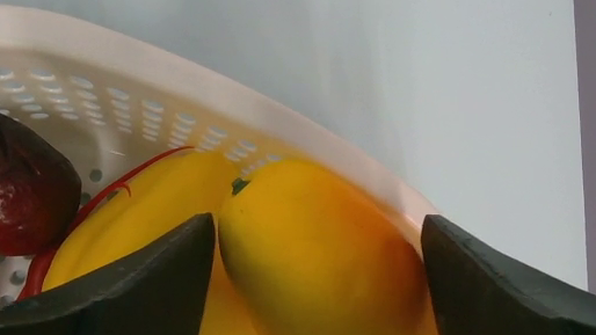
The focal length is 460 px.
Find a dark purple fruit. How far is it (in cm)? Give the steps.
Location: (11, 190)
Edge pixels: (10, 117), (10, 255)
Span in pixels = 255 - 117 = 138 px
Physical span ~ 4.8 cm
Depth = focal length * physical span / span in pixels = 460 * 4.8 / 138 = 16.0 cm
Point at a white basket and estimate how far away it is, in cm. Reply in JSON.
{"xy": [114, 99], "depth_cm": 16.3}
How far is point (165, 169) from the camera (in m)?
0.170
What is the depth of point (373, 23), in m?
0.267
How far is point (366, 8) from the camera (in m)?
0.266
